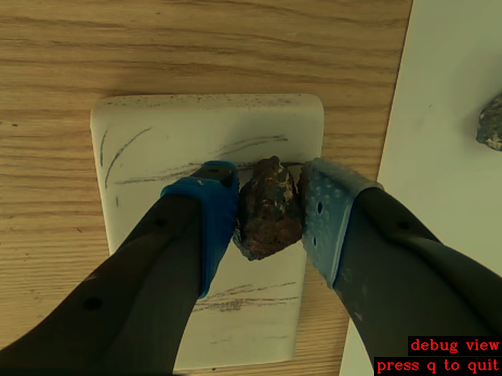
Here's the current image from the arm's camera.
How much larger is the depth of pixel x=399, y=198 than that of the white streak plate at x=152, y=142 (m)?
0.038
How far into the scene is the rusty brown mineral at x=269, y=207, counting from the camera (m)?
0.127
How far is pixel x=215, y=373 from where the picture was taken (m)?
0.182
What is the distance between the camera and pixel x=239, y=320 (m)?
0.147
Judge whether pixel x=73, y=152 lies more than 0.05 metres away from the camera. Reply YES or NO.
YES
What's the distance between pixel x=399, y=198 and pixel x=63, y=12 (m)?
0.119
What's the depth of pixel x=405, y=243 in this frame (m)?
0.092
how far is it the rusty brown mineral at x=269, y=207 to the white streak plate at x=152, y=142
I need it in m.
0.040
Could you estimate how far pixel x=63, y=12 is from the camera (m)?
0.105
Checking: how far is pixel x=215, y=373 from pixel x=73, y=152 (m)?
0.113
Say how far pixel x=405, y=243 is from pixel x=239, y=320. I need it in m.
0.075
